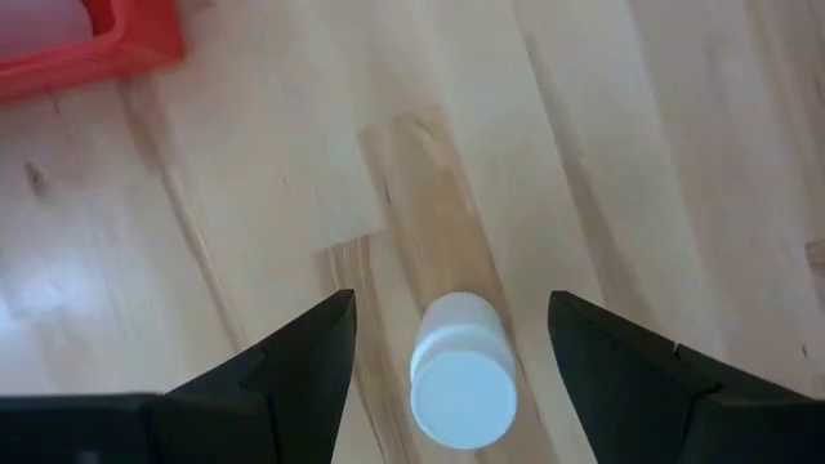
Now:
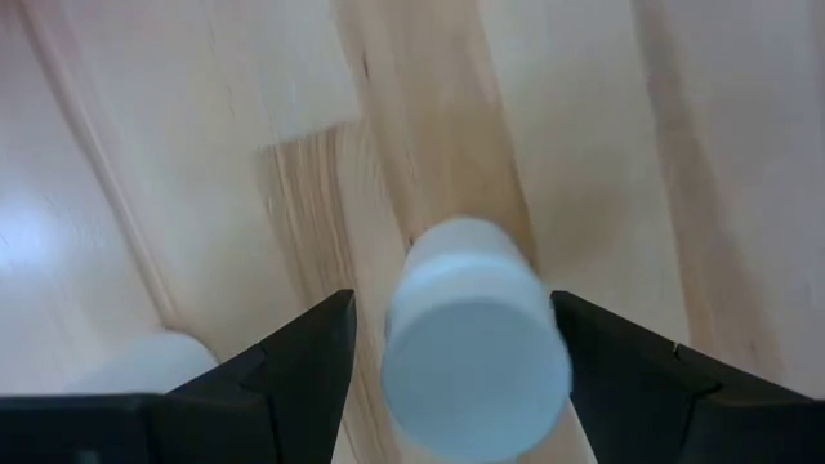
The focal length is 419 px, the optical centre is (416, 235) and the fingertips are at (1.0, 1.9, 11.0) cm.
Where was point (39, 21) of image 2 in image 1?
[170, 169]
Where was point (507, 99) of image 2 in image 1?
[481, 212]
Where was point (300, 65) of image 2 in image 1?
[343, 195]
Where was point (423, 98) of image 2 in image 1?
[426, 213]
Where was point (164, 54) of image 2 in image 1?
[252, 189]
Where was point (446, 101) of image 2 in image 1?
[441, 214]
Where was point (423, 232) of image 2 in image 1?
[431, 303]
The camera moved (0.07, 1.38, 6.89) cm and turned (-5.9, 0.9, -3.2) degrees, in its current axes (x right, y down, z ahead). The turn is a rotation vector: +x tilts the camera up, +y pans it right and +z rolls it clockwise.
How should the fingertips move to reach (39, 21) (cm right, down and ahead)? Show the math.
Match in image 1: (170, 169)
Lens distortion: small
Without the rotation = (170, 169) rotated by (5.9, -0.9, 3.2) degrees = (160, 109)
Parallax in x = 160 - 39 = 121 px
Pixels from centre = 160 - 416 = -256 px
Depth = (focal length * move right - pixels from centre * move ahead) / parallax = (419 * 0.07 - (-256) * 6.89) / 121 = (29.33 - (-1763.84)) / 121 = 1793.17 / 121 = 14.8 cm
Right of the camera: about -13.5 cm
Down from the camera: about -7.7 cm
Offset = (right, down, depth) - fingertips = (-13.5, -7.7, 14.8) - (1.0, 1.9, 11.0) = (-14.5, -9.6, 3.8) cm
Would closing now pinch that exact spot? no
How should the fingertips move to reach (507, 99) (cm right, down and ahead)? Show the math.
Match in image 1: (481, 212)
Lens distortion: small
Without the rotation = (481, 212) rotated by (5.9, -0.9, 3.2) degrees = (477, 172)
Parallax in y = 172 - 99 = 73 px
Pixels from centre = 172 - 235 = -63 px
Depth = (focal length * move down - pixels from centre * move ahead) / parallax = (419 * 1.38 - (-63) * 6.89) / 73 = (578.22 - (-434.07)) / 73 = 1012.29 / 73 = 13.9 cm
Right of the camera = (x - centre x) * depth / focal length = (507 - 416) * 13.9 / 419 = 3.0 cm
Down from the camera = (y - centre y) * depth / focal length = (99 - 235) * 13.9 / 419 = -4.5 cm
Offset = (right, down, depth) - fingertips = (3.0, -4.5, 13.9) - (1.0, 1.9, 11.0) = (2.0, -6.4, 2.9) cm
Would closing now pinch that exact spot? no
